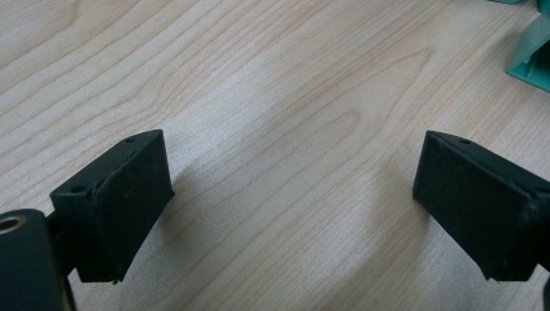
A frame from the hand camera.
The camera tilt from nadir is 22°.
